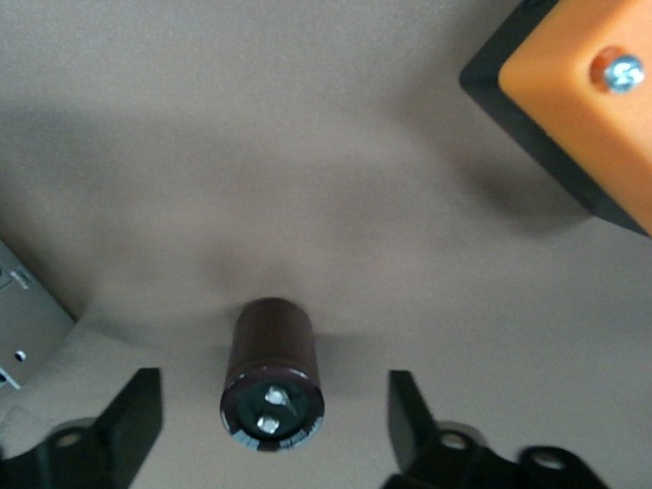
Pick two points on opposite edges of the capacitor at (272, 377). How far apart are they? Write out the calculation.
True span: about 5.2 cm
Edges: (272, 297), (272, 450)
Apparent span = 450 - 297 = 153 px
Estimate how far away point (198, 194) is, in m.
0.156
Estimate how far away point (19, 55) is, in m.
0.141
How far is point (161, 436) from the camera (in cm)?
18.4
